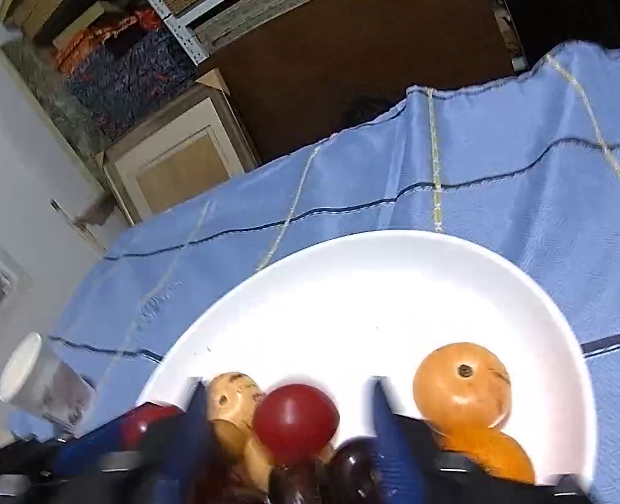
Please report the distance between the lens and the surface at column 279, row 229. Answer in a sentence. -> The depth is 38.0 cm.
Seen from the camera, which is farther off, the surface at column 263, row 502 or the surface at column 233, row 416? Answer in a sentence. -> The surface at column 233, row 416 is the farther one.
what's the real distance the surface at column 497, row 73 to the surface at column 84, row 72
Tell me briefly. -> roughly 147.7 cm
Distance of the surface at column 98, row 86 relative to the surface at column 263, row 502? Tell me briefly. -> ~163.5 cm
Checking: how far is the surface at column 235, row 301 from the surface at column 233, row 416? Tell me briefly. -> Roughly 9.9 cm.
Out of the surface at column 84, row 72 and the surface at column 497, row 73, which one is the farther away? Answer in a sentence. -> I think the surface at column 84, row 72.
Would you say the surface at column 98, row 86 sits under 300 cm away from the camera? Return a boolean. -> True
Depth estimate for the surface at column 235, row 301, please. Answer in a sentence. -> The camera is 26.8 cm from the surface at column 235, row 301.
